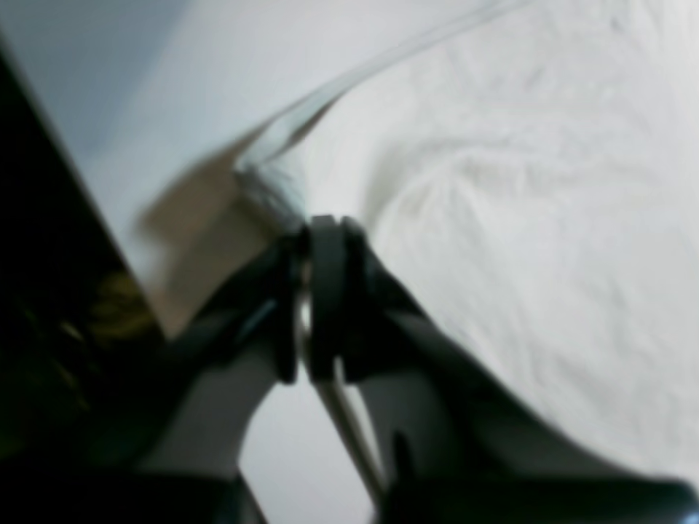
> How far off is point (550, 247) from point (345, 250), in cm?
approx 17.0 centimetres
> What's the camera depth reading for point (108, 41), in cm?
That's 13.9 centimetres.
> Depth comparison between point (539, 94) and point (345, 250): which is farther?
Point (539, 94), by depth.
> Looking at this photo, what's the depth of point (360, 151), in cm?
About 18.2 centimetres from the camera.
